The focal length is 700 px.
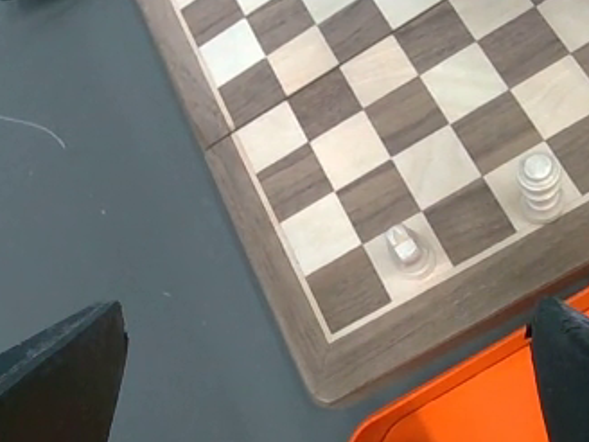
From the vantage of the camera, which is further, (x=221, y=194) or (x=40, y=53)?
(x=40, y=53)

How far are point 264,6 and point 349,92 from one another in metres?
0.075

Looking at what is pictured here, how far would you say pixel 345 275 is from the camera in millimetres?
317

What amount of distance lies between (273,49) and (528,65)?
12.9cm

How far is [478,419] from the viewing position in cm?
29.8

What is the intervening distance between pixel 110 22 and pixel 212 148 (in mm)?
144

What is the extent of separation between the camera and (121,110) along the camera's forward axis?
0.425 m

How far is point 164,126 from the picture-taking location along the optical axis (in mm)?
409

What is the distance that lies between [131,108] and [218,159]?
0.305ft

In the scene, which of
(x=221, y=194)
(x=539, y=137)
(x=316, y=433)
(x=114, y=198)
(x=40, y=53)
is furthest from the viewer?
(x=40, y=53)

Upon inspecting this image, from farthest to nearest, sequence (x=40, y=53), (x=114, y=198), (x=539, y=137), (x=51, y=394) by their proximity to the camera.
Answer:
1. (x=40, y=53)
2. (x=114, y=198)
3. (x=539, y=137)
4. (x=51, y=394)

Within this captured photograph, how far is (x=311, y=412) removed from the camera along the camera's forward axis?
330 mm

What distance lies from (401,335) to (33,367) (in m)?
0.213

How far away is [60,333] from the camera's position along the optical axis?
123 millimetres

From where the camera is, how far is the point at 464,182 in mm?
309

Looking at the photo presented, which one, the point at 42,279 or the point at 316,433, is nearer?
the point at 316,433

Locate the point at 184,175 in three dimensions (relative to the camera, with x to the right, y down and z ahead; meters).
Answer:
(-0.061, -0.026, 0.395)

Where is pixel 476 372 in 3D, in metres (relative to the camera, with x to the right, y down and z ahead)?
(0.079, 0.065, 0.299)

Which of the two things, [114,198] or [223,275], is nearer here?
[223,275]

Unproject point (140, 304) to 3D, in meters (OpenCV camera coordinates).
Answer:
(-0.083, 0.045, 0.382)

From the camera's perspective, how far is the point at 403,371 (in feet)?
1.002

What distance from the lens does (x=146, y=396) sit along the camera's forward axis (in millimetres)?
365

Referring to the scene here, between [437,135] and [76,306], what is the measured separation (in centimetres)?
22.1
